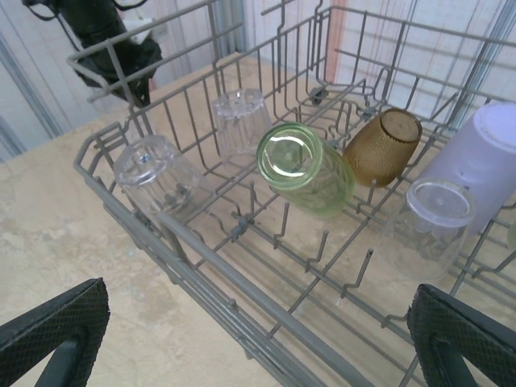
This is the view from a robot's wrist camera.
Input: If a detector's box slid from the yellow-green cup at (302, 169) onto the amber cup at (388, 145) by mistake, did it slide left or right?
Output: right
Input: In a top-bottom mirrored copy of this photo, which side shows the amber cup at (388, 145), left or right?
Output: right
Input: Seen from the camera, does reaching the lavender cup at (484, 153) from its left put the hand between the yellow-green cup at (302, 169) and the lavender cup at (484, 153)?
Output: yes
